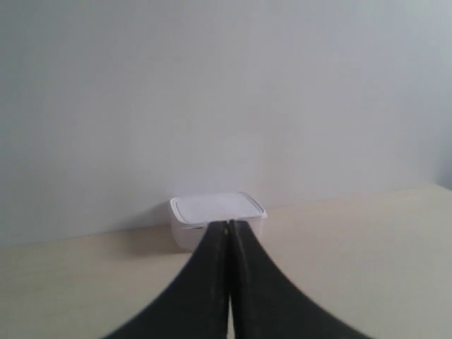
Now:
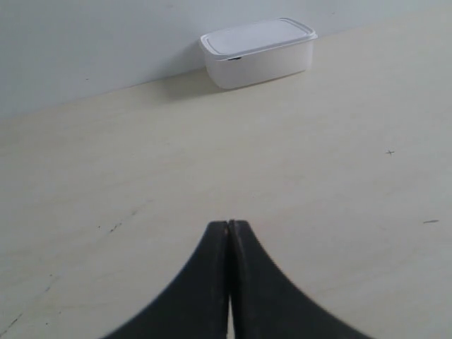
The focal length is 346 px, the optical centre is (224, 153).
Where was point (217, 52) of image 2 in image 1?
[183, 219]
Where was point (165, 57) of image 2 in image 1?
[135, 212]
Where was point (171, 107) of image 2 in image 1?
[132, 264]
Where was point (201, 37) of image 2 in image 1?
[171, 200]
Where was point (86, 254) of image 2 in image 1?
out of view
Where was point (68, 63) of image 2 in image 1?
[46, 210]
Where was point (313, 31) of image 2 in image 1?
[264, 211]
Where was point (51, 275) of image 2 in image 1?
out of view
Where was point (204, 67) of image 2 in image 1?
[169, 223]
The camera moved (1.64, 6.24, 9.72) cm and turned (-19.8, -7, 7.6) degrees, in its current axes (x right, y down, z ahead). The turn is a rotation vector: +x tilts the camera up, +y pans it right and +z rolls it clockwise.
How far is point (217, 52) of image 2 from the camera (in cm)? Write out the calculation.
Same point in image 1: (183, 219)
Lens distortion: small
Without the rotation = (183, 219) rotated by (19.8, 7, -7.6) degrees = (227, 100)
Shift in y = 100 - 52 = 48 px
Pixels from centre = 100 - 153 = -53 px
Depth = (focal length * move down - pixels from centre * move ahead) / shift = (346 * 6.24 - (-53) * 9.72) / 48 = (2159.04 - (-515.16)) / 48 = 2674.2 / 48 = 55.7 cm
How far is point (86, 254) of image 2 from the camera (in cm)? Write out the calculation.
Same point in image 1: out of view, so can't triangulate
Estimated depth ~ 34.6 cm
